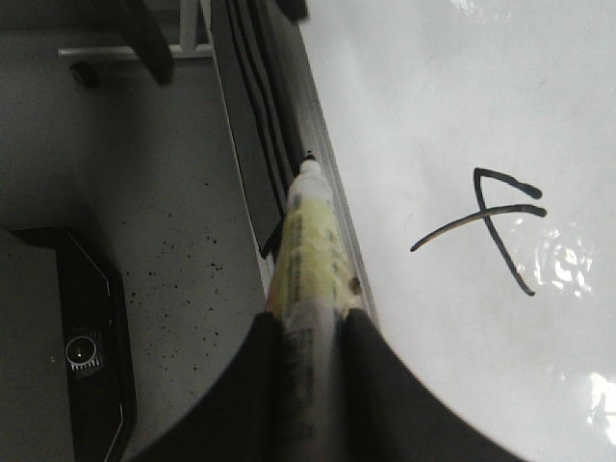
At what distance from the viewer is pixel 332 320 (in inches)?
4.21

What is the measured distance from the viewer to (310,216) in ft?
0.459

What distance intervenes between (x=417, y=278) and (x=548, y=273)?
66mm

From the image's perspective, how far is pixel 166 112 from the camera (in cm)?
116.1

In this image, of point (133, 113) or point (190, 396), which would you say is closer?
point (190, 396)

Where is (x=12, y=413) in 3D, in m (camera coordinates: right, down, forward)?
(-0.378, 0.242, 0.597)

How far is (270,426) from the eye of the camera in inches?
3.25

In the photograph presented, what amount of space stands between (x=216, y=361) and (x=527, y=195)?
2.943 ft

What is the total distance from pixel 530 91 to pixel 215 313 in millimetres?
908

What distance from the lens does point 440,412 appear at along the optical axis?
2.85 inches

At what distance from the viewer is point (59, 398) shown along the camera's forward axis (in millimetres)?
742

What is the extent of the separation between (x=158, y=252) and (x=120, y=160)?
23.7 centimetres

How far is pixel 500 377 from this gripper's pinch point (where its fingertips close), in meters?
0.158

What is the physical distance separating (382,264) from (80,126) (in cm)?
103.1

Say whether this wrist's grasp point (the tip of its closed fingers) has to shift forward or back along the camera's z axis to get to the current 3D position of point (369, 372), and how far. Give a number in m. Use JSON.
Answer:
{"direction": "back", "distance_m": 0.033}

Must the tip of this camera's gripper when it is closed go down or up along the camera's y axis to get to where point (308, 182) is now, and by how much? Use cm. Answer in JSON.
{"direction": "up", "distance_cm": 4.5}

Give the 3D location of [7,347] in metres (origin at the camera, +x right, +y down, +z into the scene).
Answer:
(-0.395, 0.165, 0.616)

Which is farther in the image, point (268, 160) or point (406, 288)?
point (268, 160)

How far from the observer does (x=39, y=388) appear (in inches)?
27.00

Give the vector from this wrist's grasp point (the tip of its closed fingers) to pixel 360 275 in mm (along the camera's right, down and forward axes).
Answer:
(28, 1, 164)

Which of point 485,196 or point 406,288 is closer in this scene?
point 485,196

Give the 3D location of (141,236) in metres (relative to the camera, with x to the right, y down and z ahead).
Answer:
(-0.381, 0.034, 1.054)

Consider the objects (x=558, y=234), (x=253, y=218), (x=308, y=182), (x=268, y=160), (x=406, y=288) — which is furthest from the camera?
(x=253, y=218)

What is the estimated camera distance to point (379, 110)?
0.283m

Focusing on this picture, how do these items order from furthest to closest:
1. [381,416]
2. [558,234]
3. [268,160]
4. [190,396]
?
[190,396] → [268,160] → [558,234] → [381,416]

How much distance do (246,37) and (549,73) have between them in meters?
0.387

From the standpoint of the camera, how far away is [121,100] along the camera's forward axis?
113.8cm
